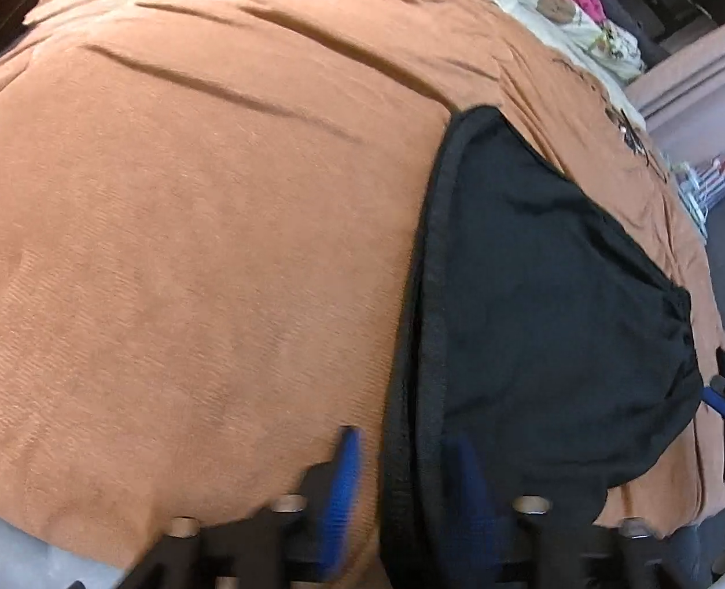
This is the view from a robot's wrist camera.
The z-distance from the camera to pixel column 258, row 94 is 17 cm.
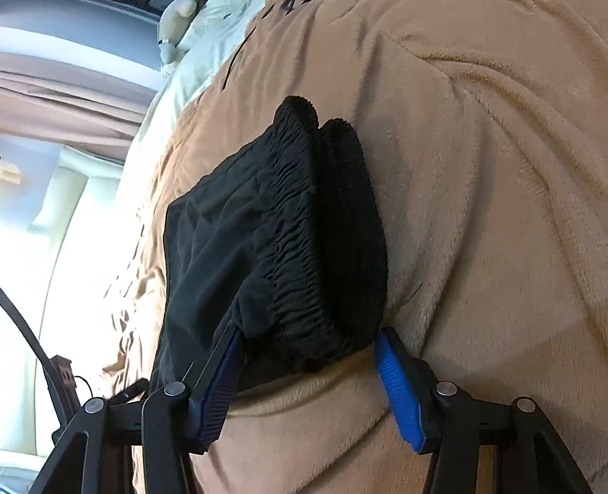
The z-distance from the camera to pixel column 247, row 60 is 41 cm.
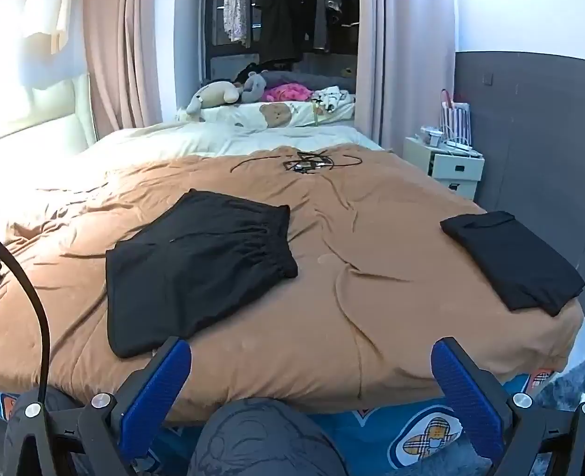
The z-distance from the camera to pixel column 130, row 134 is 142 cm.
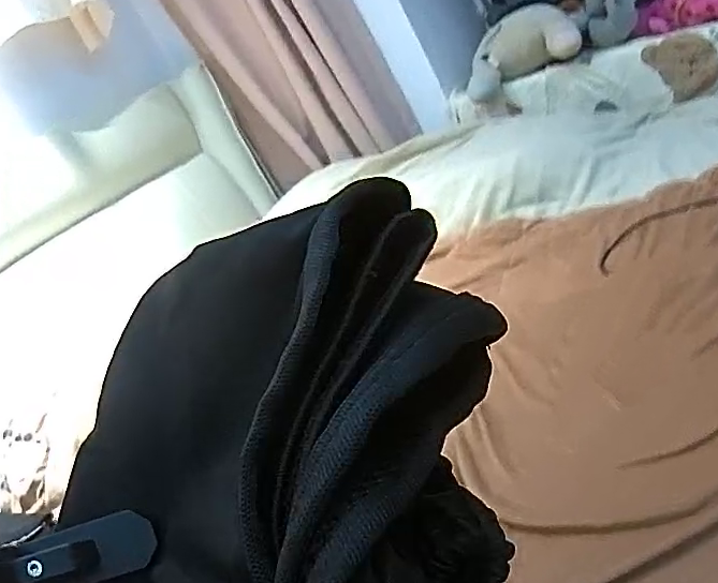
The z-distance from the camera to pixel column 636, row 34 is 163 cm.
